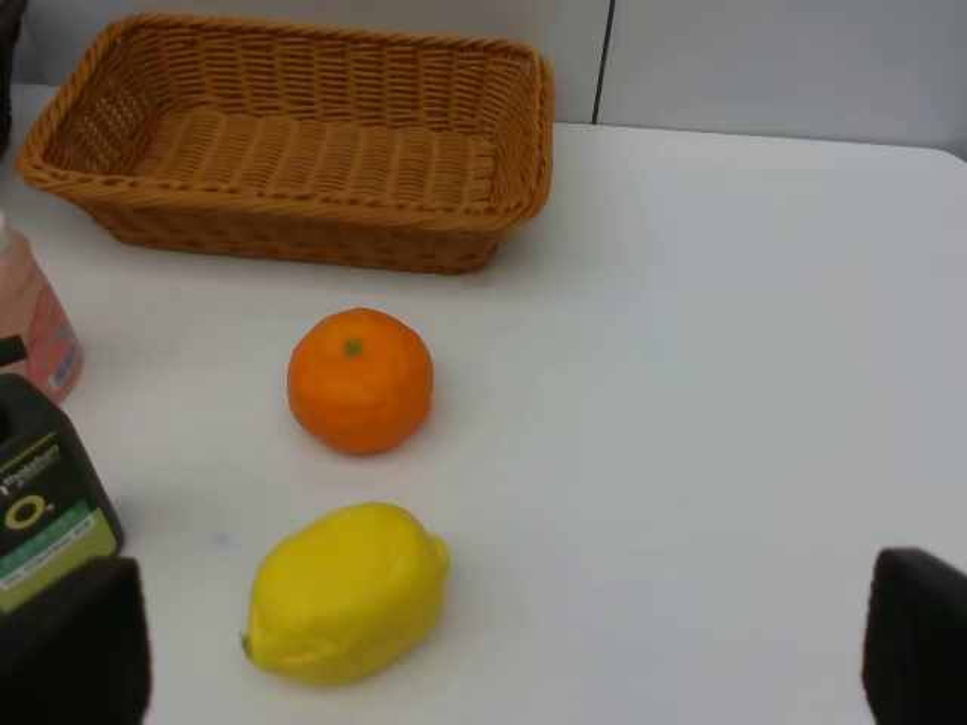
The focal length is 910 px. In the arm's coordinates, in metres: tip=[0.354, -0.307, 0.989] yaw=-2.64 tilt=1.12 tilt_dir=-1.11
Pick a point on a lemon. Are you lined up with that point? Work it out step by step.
Lemon: pixel (349, 592)
Going straight down, the gripper lands: below the picture
Offset right in the picture ≈ -0.040 m
Offset up in the picture ≈ 0.114 m
Picture right, in the arm's axes = (cos(yaw), sin(yaw)) = (cos(-2.64), sin(-2.64)) = (-0.877, -0.481)
Picture up, in the arm's axes = (-sin(yaw), cos(yaw)) = (0.481, -0.877)
Move = offset right × picture right + offset up × picture up = -0.040 × (-0.877, -0.481) + 0.114 × (0.481, -0.877) = (0.090, -0.081) m
New position = tip + move = (0.354, -0.307) + (0.090, -0.081) = (0.444, -0.388) m
Length of the move = √(0.090² + (-0.081)²) = 0.121 m
Lined up (within 0.02 m)? 0.121 ≥ 0.02, so no
